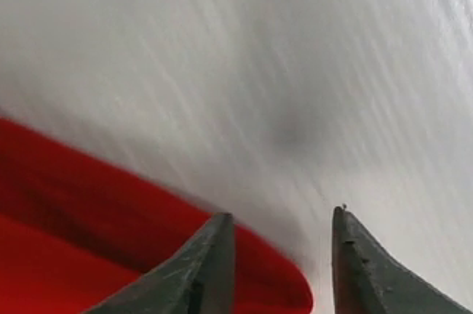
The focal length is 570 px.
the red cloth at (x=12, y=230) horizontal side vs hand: left
